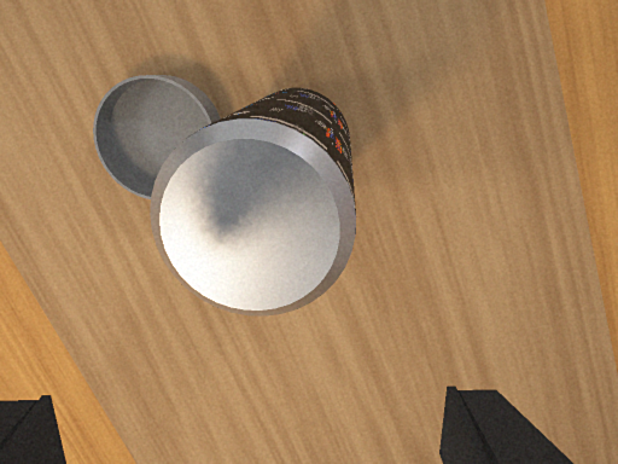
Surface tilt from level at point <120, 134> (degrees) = 0
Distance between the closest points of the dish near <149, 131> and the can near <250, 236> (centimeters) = 1.1
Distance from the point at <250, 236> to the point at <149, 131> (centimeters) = 15.0
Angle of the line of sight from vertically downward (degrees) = 20
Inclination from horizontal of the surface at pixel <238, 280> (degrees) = 0
